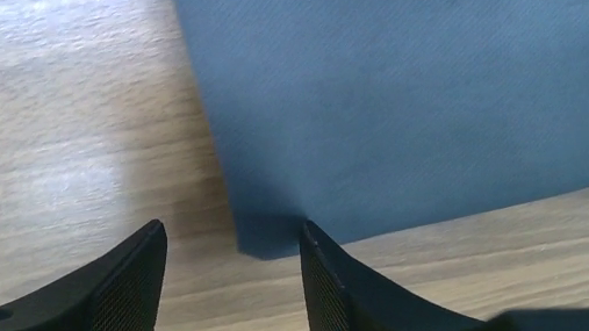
Is 5 cm more than the distance from the fingertips to the grey cloth at (404, 49)? (Y/N)

N

